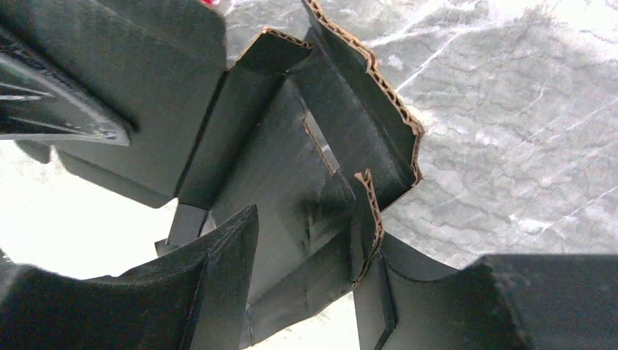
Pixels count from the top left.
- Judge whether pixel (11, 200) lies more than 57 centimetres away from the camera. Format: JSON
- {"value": false}
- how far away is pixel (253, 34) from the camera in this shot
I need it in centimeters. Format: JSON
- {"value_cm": 19.4}
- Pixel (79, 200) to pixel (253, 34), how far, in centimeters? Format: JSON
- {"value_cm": 23.6}
